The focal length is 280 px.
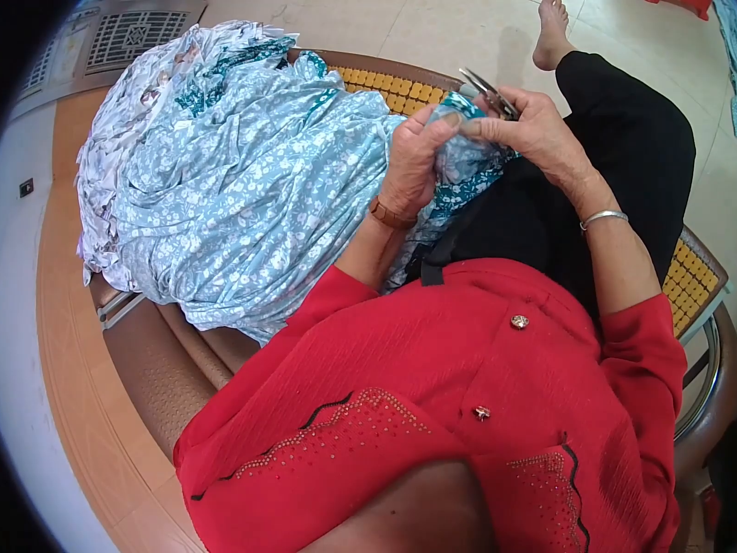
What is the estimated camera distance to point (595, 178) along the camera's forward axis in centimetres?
16.3

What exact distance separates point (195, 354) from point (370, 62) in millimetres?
676

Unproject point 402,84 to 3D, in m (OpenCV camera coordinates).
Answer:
(0.044, -0.323, 0.394)

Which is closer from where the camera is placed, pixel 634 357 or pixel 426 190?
pixel 634 357

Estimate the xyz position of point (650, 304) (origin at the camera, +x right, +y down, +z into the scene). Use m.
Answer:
(0.242, 0.023, 0.152)

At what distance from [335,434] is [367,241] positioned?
0.20 metres

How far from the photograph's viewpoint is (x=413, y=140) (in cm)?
22.6

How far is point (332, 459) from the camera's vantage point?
4.39 inches

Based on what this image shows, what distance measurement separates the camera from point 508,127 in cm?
18.7

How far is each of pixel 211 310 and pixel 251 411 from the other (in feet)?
0.84

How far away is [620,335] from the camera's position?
17.7 centimetres

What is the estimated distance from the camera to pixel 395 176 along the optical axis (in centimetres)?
24.8

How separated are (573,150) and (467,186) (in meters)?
0.15

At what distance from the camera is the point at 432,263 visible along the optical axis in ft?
1.02

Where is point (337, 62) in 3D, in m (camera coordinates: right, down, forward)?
(-0.079, -0.420, 0.441)

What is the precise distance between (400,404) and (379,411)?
0.01m

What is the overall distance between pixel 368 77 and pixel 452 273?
392 millimetres

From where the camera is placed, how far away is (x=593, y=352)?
0.20m

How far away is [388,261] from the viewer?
0.32 meters
